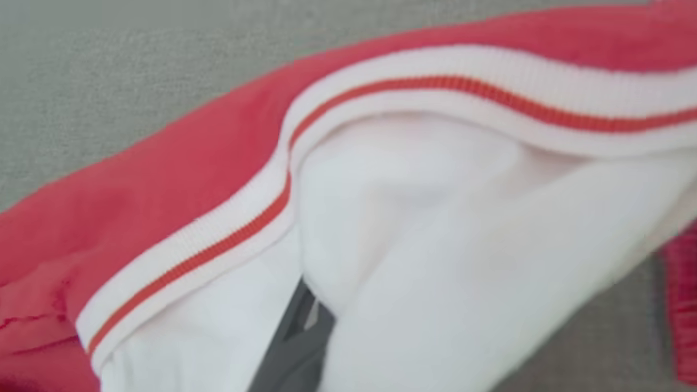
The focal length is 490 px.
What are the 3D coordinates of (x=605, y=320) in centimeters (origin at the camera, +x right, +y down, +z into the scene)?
(7.9, 3.8, 14.9)

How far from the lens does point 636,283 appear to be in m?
0.150

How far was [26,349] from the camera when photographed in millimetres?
190

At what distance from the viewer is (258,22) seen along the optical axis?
0.250 m

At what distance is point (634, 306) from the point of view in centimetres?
14.8

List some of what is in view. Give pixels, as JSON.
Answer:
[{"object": "garment", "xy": [18, 267]}]

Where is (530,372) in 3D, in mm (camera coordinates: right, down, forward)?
(56, 55, 151)

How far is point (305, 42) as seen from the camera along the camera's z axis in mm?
233

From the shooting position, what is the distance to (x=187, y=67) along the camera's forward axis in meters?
0.259

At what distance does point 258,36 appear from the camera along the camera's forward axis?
0.246m

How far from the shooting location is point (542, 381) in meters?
0.150
